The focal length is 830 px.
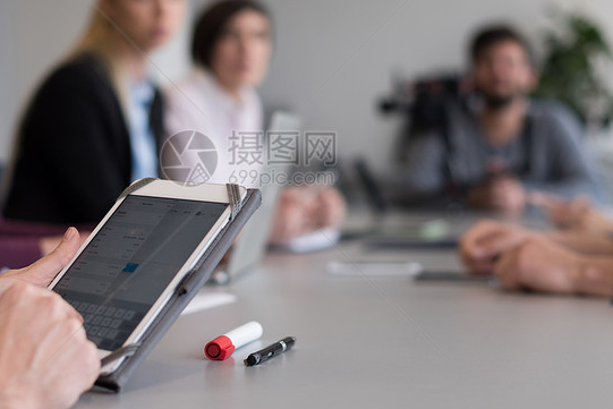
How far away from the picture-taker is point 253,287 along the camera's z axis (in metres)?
1.31

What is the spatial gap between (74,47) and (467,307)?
1.28 meters

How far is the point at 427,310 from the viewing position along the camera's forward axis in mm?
1125

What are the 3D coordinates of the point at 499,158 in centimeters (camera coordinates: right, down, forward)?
(75, -18, 332)

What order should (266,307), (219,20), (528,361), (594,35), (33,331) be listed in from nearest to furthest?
(33,331), (528,361), (266,307), (219,20), (594,35)

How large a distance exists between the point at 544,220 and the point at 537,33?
220 cm

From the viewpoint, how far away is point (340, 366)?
2.65 ft

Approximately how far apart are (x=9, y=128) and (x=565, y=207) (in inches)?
95.7

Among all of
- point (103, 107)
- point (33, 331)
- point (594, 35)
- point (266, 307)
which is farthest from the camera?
point (594, 35)

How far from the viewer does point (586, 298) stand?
124 cm

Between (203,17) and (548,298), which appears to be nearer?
(548,298)

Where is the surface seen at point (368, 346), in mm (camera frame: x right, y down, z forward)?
(65, 149, 895)

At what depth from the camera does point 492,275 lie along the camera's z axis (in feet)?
4.80

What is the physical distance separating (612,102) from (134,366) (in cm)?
400

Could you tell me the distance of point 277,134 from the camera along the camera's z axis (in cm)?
111

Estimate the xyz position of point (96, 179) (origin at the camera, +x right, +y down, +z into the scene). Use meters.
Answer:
(-0.36, -0.04, 1.41)

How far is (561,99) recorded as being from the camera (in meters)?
4.33

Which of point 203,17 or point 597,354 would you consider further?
point 203,17

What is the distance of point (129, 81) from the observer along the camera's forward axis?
71.6 inches

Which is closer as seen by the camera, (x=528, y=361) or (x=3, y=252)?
(x=528, y=361)

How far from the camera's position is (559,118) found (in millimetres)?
3372

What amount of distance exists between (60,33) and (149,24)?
27.0 inches

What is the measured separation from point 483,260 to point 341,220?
904 mm
